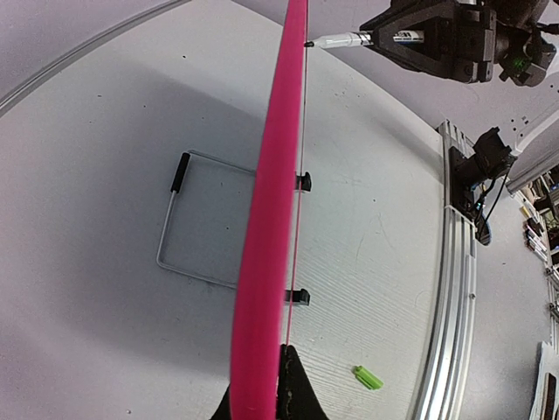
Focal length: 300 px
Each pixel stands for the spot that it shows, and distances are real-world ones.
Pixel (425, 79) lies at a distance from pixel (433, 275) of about 48.1 cm.
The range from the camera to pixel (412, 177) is 53.1 cm.
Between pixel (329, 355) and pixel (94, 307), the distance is 25.9 cm.
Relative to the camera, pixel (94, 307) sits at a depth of 24.4 cm.
